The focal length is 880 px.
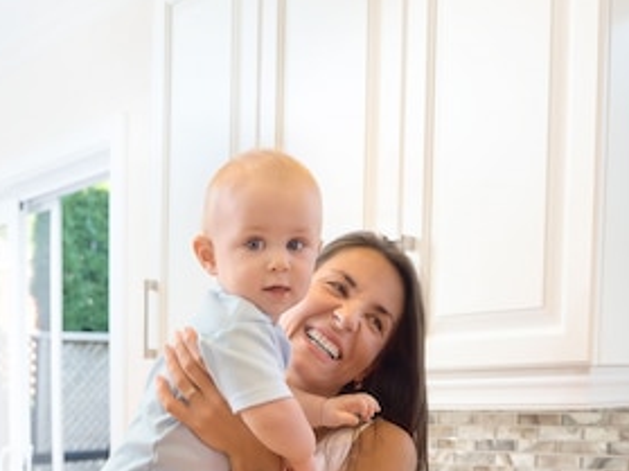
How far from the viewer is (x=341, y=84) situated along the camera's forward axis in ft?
5.64

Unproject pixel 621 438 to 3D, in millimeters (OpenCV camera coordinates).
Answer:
(572, 378, 1611)

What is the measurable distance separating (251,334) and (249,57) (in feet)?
3.39

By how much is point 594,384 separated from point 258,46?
3.30 ft

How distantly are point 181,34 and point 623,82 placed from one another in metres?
1.13

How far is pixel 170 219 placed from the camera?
213 cm

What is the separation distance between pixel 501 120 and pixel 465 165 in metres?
0.10

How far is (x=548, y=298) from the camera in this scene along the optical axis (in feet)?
4.48

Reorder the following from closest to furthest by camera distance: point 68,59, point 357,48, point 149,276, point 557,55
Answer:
point 557,55, point 357,48, point 149,276, point 68,59

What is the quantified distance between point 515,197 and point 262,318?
56 centimetres

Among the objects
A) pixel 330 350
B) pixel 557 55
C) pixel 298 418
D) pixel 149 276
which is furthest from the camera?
pixel 149 276

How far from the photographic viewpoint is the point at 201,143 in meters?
2.05

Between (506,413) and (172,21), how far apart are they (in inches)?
47.9

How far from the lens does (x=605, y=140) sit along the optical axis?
1341 mm

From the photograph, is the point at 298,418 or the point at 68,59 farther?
the point at 68,59

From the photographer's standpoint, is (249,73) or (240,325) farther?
(249,73)

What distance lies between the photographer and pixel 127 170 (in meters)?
2.88

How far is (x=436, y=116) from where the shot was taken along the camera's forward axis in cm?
156

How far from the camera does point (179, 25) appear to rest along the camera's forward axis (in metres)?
2.17

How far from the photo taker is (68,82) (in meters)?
3.23

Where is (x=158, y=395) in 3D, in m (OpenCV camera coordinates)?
(-0.19, 0.20, 1.07)

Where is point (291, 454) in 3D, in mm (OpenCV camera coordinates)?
(-26, 253, 1005)

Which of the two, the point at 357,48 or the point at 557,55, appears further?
the point at 357,48
